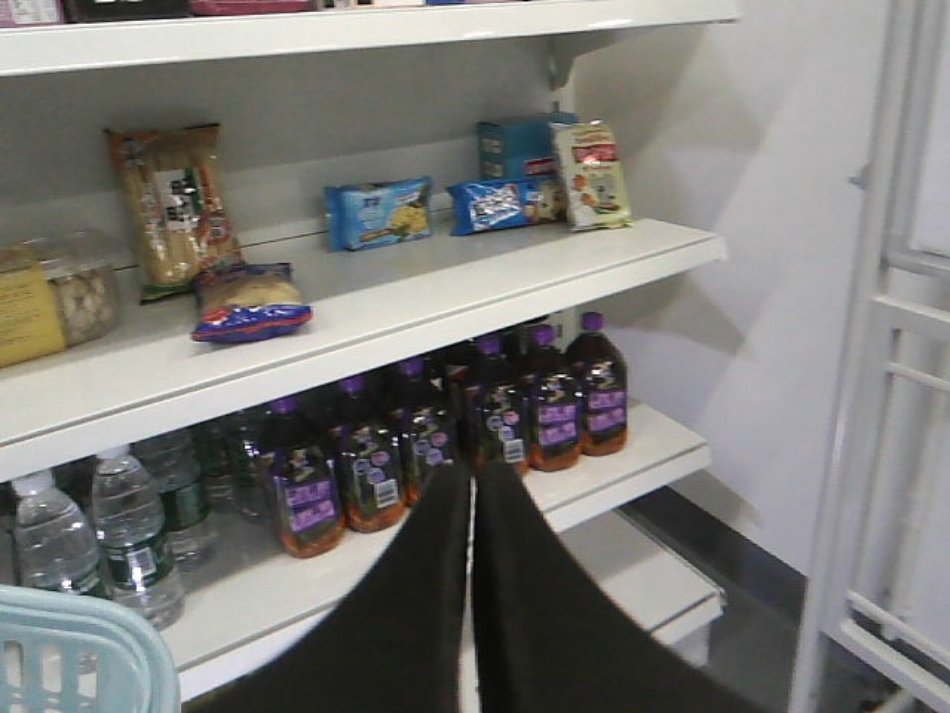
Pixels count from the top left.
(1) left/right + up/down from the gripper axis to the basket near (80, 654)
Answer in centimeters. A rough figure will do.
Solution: 18 cm to the left, then 19 cm down
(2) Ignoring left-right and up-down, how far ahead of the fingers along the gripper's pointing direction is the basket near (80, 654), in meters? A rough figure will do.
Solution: about 0.17 m
